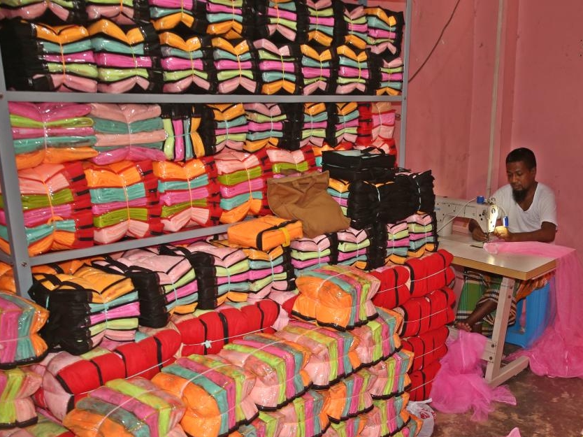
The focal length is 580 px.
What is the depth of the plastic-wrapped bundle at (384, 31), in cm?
377.3
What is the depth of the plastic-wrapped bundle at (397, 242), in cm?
366.2
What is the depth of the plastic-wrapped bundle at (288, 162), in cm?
341.4
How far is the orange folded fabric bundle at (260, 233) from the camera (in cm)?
301.4
